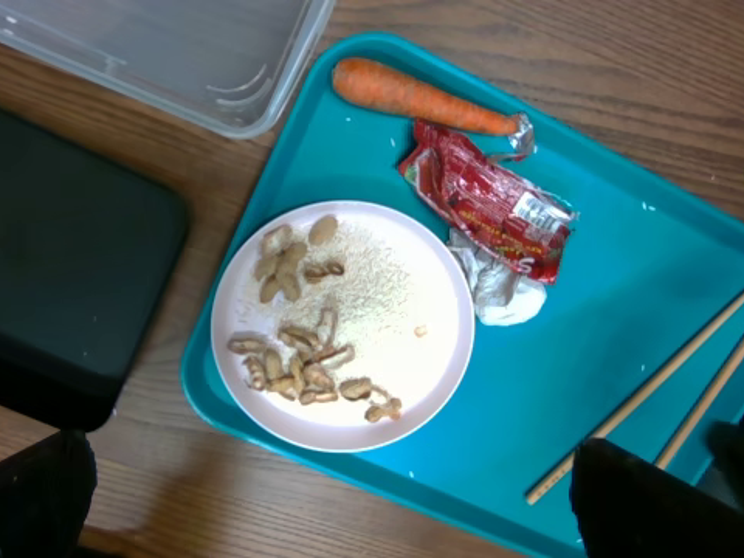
Query: Determine whether the teal tray seen at column 662, row 256 lies to the right or left of the gripper in image coordinates.
Result: right
Query: To get to the red wrapper, must the carrot move right or left in the picture?
Result: right
